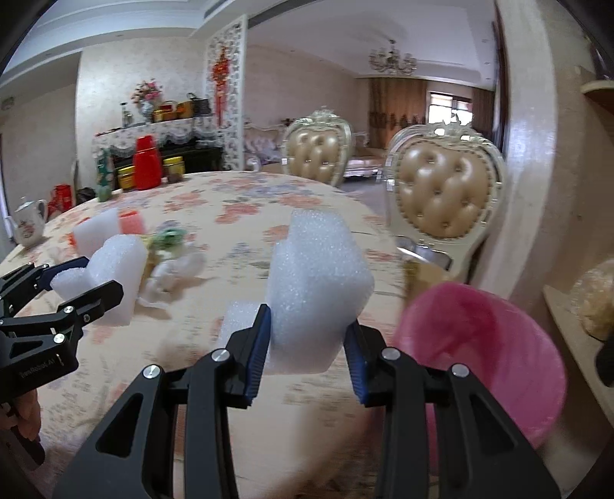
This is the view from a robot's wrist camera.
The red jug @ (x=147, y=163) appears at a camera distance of 31 inches.
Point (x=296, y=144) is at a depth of 56 inches.
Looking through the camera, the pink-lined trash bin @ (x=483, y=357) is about 11 inches away.
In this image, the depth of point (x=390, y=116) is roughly 183 inches.
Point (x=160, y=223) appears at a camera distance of 20 inches.
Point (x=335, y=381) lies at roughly 7 inches from the camera.
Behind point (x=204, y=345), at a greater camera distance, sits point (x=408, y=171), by 27 inches.
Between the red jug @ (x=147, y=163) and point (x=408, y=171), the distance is 44 inches.
